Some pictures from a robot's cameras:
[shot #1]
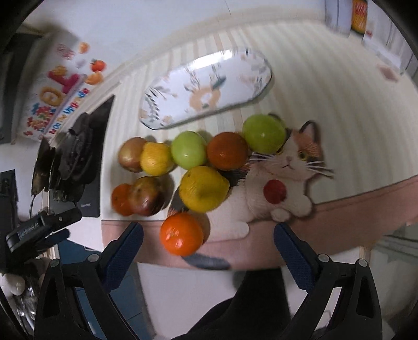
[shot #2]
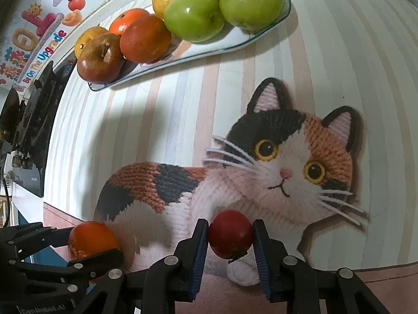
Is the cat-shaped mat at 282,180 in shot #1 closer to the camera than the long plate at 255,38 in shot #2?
No.
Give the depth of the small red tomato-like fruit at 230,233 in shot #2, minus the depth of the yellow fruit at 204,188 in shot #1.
-9.1 cm.
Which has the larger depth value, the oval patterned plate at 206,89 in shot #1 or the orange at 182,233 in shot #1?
The oval patterned plate.
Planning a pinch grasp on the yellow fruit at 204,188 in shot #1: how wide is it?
6.0 cm.
